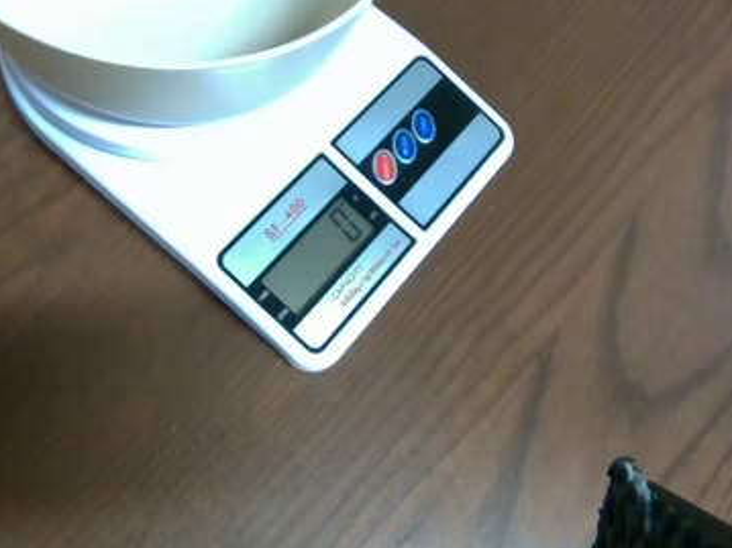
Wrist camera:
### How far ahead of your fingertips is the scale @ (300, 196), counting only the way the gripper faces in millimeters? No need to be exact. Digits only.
190

